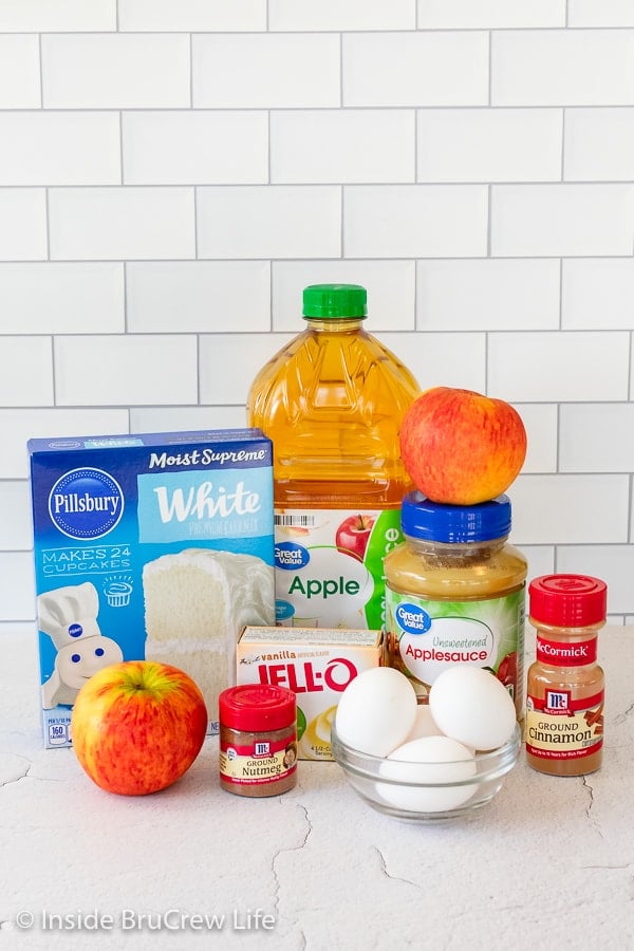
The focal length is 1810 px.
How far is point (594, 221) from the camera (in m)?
1.24
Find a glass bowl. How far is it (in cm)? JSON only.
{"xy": [426, 780], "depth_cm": 96.2}
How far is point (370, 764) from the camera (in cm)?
97.5
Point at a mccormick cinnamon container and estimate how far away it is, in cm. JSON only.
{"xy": [566, 674], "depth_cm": 103.5}
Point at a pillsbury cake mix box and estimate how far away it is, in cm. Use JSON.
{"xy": [149, 556], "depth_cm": 107.1}
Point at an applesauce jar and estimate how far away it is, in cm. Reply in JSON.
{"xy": [455, 593], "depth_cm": 104.3}
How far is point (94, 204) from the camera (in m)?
1.23
